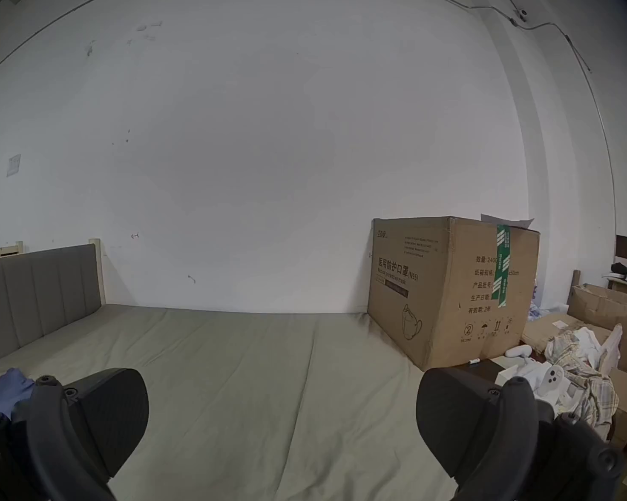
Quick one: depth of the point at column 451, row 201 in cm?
~128.6 centimeters
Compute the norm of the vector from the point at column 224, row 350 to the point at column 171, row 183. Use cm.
~85.7 centimeters
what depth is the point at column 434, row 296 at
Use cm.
~69.6 centimeters
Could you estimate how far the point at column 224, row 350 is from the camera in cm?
~74.8 centimeters
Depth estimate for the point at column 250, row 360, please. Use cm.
~70.6 centimeters
